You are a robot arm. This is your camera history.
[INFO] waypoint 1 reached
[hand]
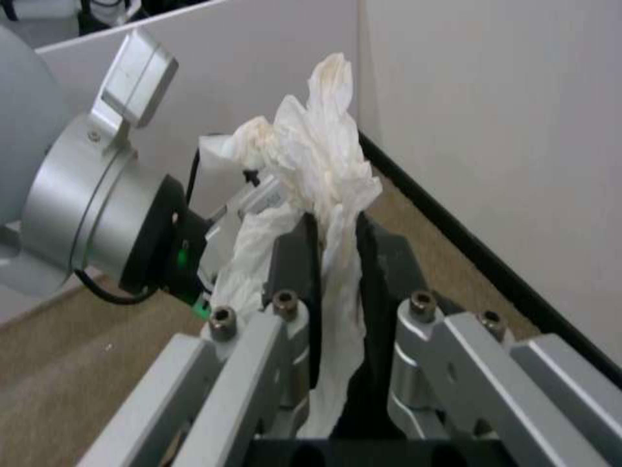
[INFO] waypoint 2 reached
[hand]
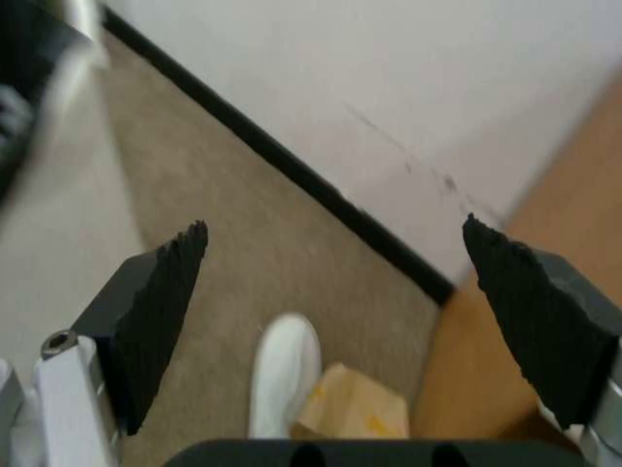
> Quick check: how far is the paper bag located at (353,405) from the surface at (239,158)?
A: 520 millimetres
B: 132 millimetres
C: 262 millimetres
A: 520 millimetres
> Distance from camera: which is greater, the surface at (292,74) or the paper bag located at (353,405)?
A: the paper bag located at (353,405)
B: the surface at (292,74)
B: the surface at (292,74)
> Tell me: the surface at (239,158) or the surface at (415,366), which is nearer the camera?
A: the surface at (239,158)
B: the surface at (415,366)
B: the surface at (415,366)
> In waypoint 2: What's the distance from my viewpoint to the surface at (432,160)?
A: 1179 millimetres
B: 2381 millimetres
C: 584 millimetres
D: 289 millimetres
C: 584 millimetres
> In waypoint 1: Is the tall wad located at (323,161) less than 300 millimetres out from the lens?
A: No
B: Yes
B: Yes
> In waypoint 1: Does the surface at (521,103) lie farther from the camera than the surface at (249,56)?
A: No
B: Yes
A: No
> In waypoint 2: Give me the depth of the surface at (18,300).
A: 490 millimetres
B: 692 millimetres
A: 490 millimetres
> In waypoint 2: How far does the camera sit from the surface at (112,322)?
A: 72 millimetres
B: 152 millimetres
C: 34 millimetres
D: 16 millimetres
A: 72 millimetres
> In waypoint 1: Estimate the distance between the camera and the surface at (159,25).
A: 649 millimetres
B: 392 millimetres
A: 649 millimetres
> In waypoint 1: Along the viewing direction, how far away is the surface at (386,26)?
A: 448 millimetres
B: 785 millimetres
B: 785 millimetres
